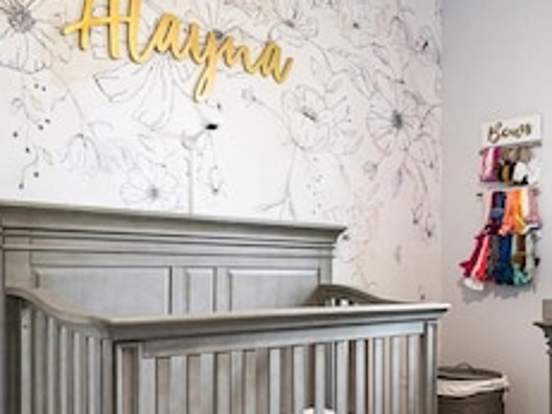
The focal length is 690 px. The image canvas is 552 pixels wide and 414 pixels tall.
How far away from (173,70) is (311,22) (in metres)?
0.74

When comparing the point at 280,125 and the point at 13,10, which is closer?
the point at 13,10

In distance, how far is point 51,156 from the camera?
253 centimetres

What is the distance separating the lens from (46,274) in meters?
2.40

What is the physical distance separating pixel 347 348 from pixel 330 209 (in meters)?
1.05

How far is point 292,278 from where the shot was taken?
2951 mm

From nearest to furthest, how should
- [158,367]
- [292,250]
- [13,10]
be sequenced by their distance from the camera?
[158,367] < [13,10] < [292,250]

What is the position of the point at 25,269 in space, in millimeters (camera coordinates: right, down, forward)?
(-739, 209, 2374)

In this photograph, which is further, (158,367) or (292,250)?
(292,250)

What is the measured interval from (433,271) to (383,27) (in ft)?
4.15

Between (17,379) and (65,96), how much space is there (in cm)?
93

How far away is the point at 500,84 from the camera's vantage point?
337 centimetres

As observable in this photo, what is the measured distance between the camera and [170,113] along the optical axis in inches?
110

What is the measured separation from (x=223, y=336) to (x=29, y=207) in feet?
2.52

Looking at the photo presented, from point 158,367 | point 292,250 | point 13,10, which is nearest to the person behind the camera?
point 158,367

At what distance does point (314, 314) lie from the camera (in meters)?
2.10

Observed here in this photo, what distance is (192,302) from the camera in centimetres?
266

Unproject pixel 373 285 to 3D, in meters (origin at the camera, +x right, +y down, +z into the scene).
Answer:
(0.49, 0.39, 3.33)

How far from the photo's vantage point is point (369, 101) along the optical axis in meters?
3.38

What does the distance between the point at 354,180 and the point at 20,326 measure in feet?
5.16

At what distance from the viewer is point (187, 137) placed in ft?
9.26

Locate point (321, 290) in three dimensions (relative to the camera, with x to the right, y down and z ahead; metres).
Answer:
(0.21, 0.37, 2.99)

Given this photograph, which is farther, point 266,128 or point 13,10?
point 266,128
